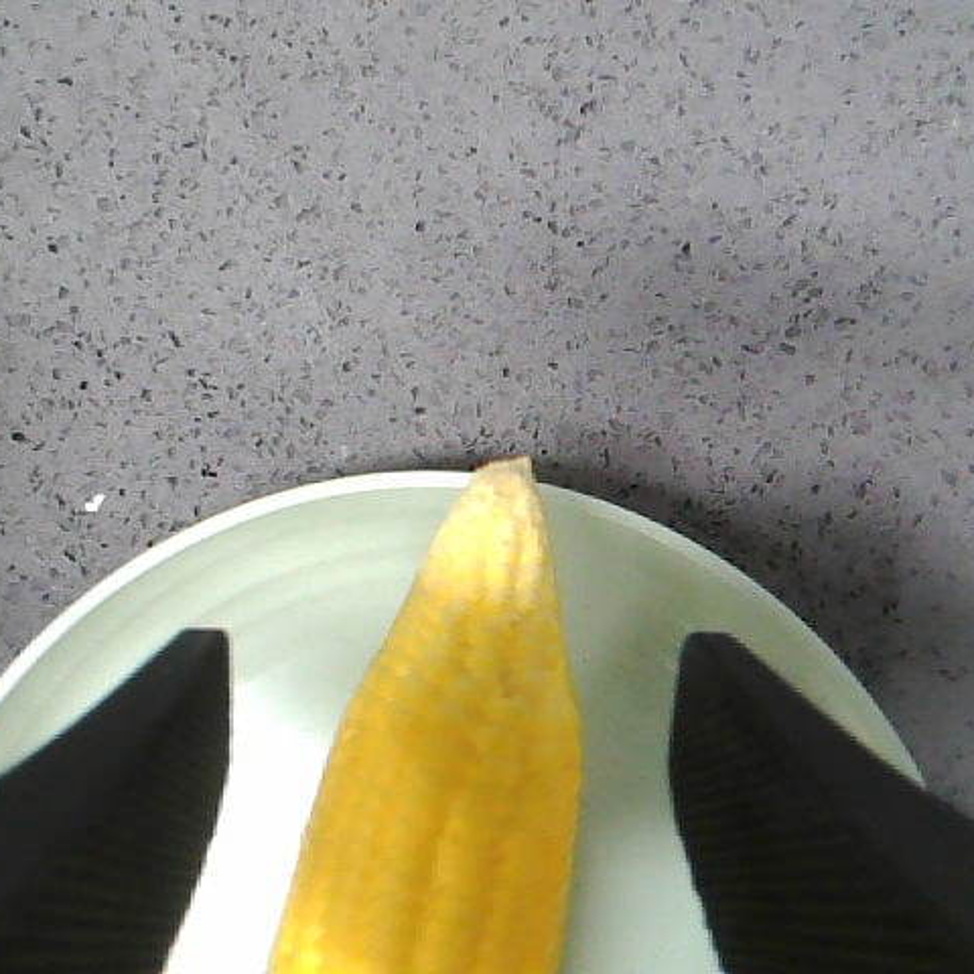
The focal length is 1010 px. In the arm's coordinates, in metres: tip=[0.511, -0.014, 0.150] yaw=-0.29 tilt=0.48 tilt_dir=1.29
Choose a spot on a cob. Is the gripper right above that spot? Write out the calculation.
Cob: pixel (463, 772)
Where the gripper would land: (456, 681)
Offset right in the image ≈ 0.002 m
Offset up in the image ≈ -0.012 m
Image right, in the arm's axes = (cos(yaw), sin(yaw)) = (cos(-0.29), sin(-0.29)) = (0.958, -0.286)
Image up, in the arm's axes = (-sin(yaw), cos(yaw)) = (0.286, 0.958)
Move = offset right * image right + offset up * image up = 0.002 * (0.958, -0.286) + (-0.012) * (0.286, 0.958) = (-0.002, -0.012) m
Target = tip + move = (0.511, -0.014) + (-0.002, -0.012) = (0.509, -0.026) m
Length of the move = sqrt((-0.002)^2 + (-0.012)^2) = 0.012 m
Lined up (within 0.02 m)? 0.012 < 0.02, so yes
